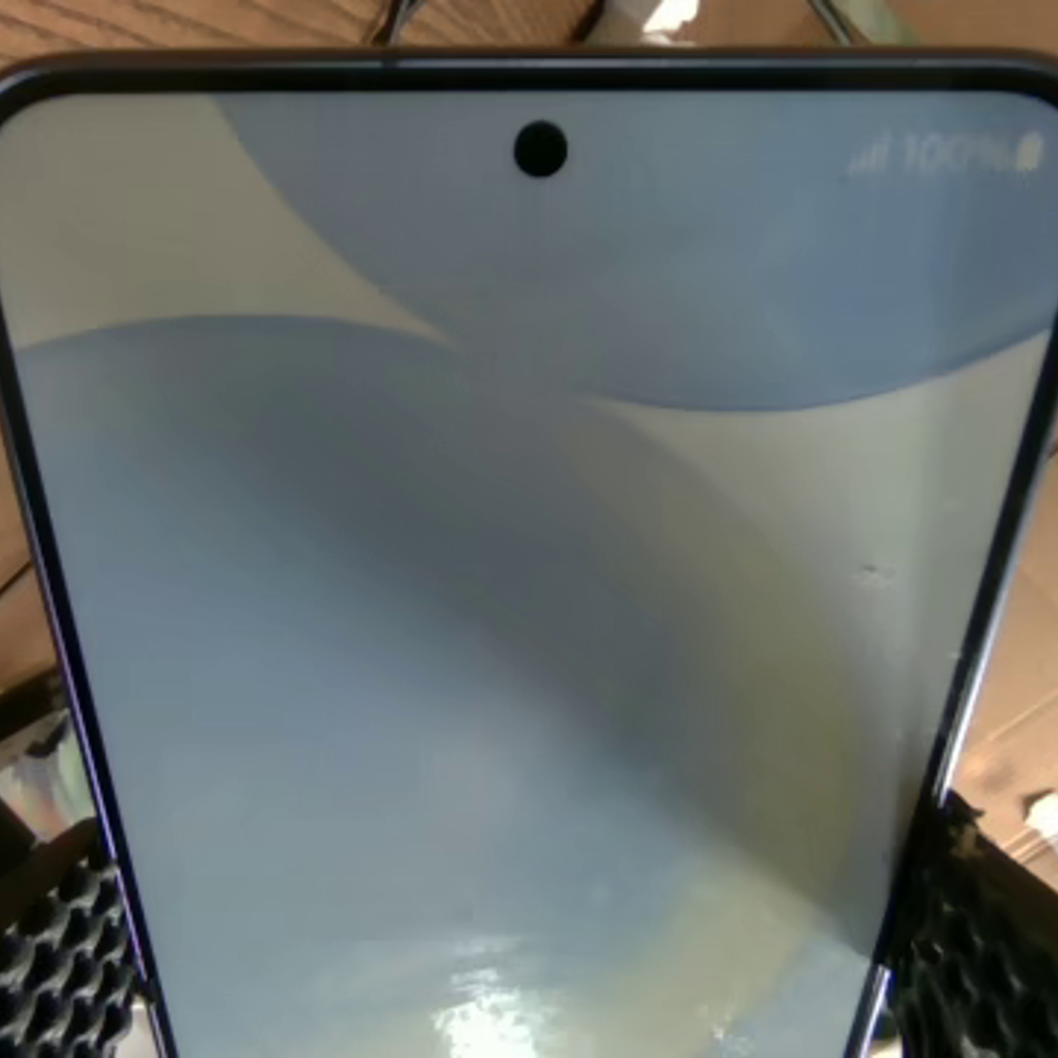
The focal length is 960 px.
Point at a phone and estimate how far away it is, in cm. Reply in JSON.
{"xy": [527, 357], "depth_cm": 6.7}
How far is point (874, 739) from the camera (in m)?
0.08
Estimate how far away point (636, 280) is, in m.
0.06
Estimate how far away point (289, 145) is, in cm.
6.1
